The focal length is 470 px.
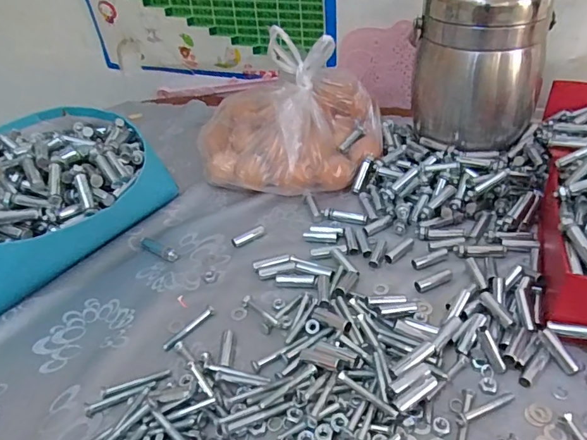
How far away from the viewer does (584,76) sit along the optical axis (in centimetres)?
66.2

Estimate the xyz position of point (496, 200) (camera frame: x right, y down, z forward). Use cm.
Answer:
(23.6, -2.2, 53.1)

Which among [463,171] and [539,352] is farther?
[463,171]

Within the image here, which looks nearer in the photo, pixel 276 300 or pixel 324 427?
pixel 324 427

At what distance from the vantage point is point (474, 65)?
1.843ft

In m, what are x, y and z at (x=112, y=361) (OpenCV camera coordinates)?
(-0.159, 0.125, 0.426)

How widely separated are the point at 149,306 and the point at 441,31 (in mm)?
454

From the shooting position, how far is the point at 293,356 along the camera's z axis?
404 mm

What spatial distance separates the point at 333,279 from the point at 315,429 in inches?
6.04

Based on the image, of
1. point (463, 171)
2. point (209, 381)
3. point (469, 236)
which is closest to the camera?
point (209, 381)

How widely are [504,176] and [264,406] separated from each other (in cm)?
36.1

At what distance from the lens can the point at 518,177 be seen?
0.545 metres

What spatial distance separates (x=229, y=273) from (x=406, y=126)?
355mm

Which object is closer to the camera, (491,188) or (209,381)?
(209,381)

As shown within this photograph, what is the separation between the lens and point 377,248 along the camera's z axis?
0.505 m

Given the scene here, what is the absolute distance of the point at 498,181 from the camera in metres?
0.523

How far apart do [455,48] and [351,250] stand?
281mm

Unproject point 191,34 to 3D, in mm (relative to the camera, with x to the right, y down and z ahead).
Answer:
(-179, -328, 845)

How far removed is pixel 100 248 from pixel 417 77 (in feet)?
1.439

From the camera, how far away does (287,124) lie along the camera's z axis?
55.9cm

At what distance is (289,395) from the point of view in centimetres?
37.2

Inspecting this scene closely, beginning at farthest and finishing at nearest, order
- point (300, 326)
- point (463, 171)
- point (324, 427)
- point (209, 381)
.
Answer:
point (463, 171)
point (300, 326)
point (209, 381)
point (324, 427)

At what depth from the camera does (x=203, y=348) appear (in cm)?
43.0
